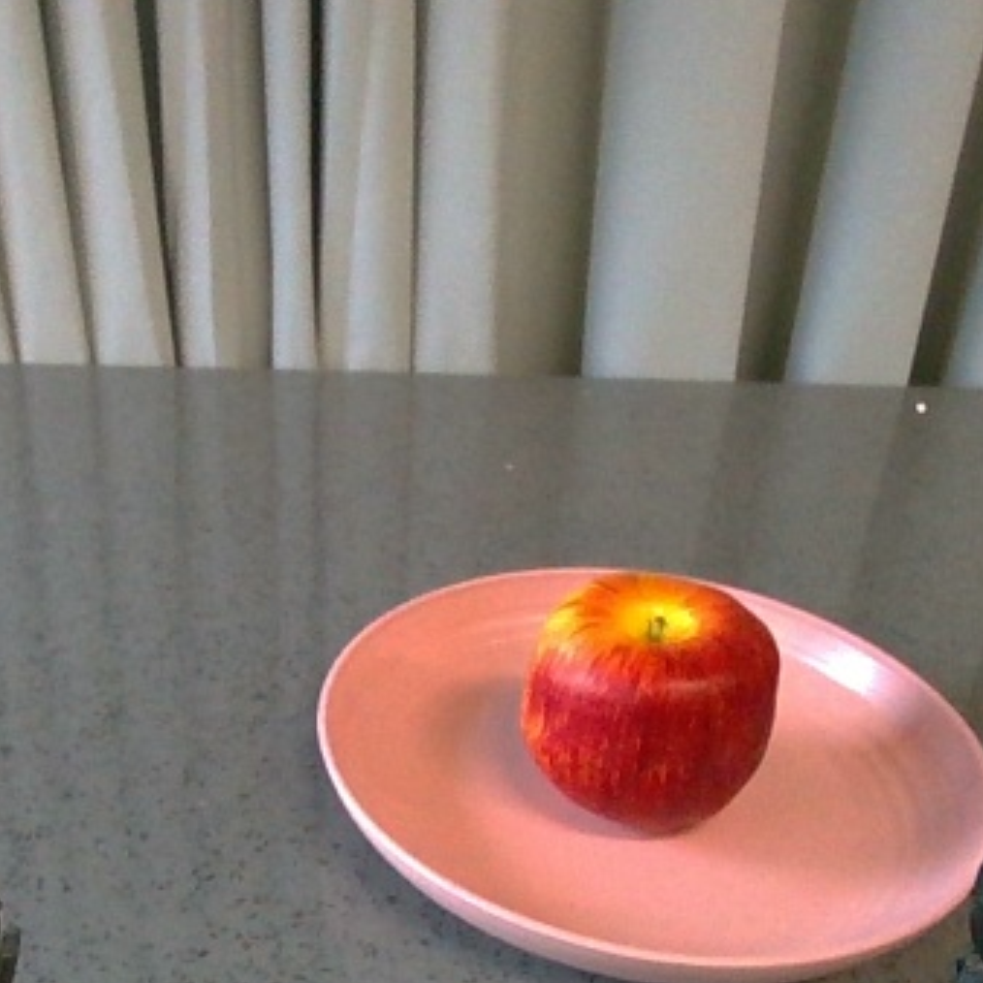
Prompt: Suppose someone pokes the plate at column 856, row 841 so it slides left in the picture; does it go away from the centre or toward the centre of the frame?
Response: Toward the centre.

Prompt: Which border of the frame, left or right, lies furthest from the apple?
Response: Left.

